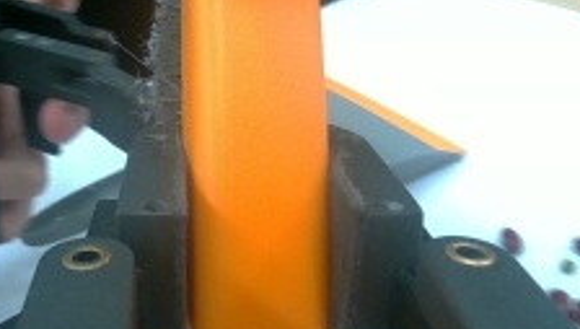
- I'd like the distance from the camera to the handle at <252, 125>. Roughly is fine. Tell me briefly.
- About 73 mm from the camera.
- Measure the straight-line distance from the handle at <252, 125> to the point at <397, 107>. Roughly is fine. Tell me briefly.
- Estimated: 341 mm.
- For this image, determine the depth of the point at <3, 136>. Roughly is fine. Tell me briefly.
- Approximately 220 mm.
- distance from camera to the point at <397, 107>? Roughly is fine. Tell me briefly.
- 404 mm or so.
- How far is the point at <71, 27> to the point at <187, 273>? Roughly is fine. Tell me briefly.
- Estimated: 162 mm.
- Which sits in front relative to the camera, the point at <71, 27> or the point at <187, 273>? Tell me briefly.
- The closer one is the point at <187, 273>.
- Estimate depth: the point at <340, 27>. Roughly is fine. Tell me briefly.
- 525 mm from the camera.
